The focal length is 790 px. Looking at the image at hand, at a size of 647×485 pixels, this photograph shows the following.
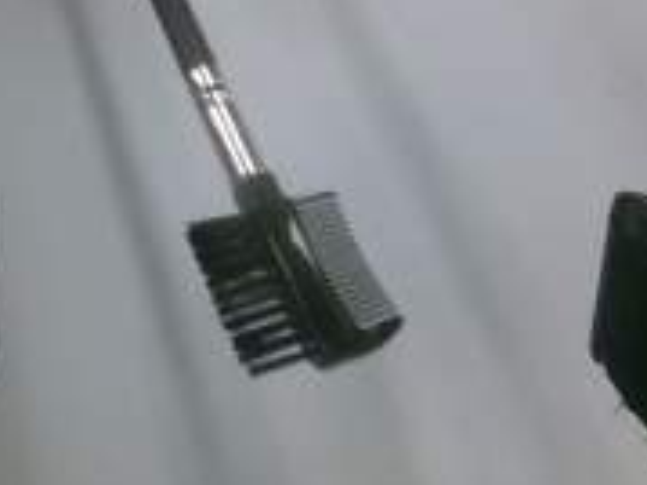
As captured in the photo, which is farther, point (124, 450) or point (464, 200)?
point (464, 200)

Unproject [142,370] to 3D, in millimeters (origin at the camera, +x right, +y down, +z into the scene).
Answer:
(-44, 31, 188)

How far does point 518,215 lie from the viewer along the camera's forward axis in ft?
0.666

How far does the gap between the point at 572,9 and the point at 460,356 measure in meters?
0.103

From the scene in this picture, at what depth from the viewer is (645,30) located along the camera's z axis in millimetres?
221

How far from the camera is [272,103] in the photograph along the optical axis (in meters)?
0.212

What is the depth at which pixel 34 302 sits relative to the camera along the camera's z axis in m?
0.192

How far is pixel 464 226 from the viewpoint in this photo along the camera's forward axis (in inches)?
7.94

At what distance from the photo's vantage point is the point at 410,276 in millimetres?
197

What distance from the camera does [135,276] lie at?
0.640 ft

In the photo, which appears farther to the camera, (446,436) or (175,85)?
(175,85)

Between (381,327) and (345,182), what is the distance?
0.322 ft

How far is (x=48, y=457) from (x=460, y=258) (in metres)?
0.109

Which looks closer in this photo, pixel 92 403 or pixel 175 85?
pixel 92 403

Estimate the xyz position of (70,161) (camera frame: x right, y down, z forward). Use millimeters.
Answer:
(-69, -22, 205)

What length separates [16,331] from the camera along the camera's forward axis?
190mm

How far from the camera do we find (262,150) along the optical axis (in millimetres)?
207

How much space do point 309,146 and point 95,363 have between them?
0.255 feet

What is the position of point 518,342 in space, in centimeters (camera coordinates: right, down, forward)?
(4.5, 2.3, 19.3)

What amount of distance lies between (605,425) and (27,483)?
0.132 metres
